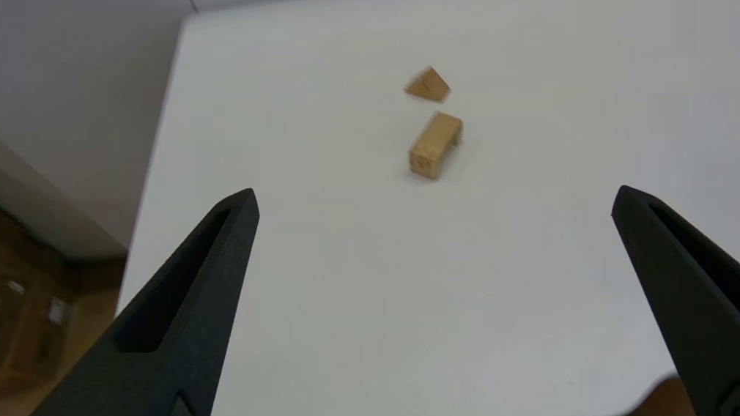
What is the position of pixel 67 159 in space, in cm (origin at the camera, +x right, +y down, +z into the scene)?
(-56.8, -9.1, 93.5)

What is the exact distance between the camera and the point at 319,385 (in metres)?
0.36

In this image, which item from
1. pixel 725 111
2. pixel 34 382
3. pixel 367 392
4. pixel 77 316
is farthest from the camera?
pixel 77 316

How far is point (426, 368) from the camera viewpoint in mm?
360

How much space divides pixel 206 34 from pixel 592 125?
1.664 feet

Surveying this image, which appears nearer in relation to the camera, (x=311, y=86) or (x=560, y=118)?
(x=560, y=118)

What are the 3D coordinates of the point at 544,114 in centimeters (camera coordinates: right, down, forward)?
(18.7, -10.0, 49.6)

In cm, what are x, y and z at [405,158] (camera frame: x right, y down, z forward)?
(3.7, -5.0, 48.6)

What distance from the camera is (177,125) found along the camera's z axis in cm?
55.9

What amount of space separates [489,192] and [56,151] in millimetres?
843

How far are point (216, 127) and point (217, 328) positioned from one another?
490mm

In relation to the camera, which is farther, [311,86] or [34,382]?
[34,382]

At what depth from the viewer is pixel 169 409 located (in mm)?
73

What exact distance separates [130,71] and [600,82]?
691mm

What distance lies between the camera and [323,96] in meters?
0.56

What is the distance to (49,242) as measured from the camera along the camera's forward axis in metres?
1.25

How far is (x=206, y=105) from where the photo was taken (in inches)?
22.58

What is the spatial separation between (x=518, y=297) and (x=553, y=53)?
323 millimetres

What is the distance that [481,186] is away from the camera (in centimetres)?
45.3

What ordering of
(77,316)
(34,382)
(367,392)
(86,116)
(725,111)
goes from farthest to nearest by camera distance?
(77,316) > (34,382) > (86,116) > (725,111) > (367,392)

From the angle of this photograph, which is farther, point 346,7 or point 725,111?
point 346,7

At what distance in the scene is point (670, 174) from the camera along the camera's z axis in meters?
0.43

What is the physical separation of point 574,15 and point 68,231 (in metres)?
1.22
